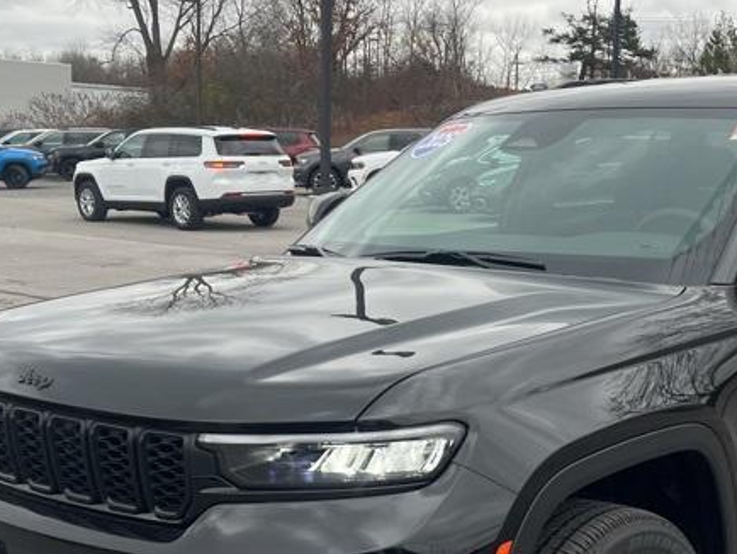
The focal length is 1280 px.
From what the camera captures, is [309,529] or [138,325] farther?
[138,325]

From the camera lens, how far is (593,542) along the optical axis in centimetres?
264

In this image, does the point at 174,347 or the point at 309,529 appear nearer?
the point at 309,529

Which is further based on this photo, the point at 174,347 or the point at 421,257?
the point at 421,257

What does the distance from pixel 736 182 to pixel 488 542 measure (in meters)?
1.49

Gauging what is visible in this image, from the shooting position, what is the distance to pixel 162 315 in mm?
3158

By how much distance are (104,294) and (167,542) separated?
4.20 feet

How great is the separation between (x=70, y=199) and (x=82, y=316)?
3037 centimetres

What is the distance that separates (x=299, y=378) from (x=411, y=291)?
77 cm

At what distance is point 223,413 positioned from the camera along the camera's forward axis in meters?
2.48

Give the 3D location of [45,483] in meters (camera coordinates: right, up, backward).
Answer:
(-0.69, -0.45, -2.80)

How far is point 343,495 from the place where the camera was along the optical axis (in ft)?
7.87

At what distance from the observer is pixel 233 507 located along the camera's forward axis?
2447 millimetres

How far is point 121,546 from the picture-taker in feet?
8.30

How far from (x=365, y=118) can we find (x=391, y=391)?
5688 cm

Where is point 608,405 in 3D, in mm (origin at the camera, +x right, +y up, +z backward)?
(519, -276, -2718)

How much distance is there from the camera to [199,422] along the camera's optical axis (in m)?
2.48

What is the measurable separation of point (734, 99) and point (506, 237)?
0.80 meters

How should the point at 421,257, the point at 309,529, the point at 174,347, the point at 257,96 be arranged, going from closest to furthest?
the point at 309,529 < the point at 174,347 < the point at 421,257 < the point at 257,96

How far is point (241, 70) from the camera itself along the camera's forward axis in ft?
193

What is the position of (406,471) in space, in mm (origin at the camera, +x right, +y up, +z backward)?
(72, -370, -2415)

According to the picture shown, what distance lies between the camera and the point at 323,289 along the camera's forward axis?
11.1 ft

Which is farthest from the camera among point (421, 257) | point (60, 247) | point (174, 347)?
point (60, 247)
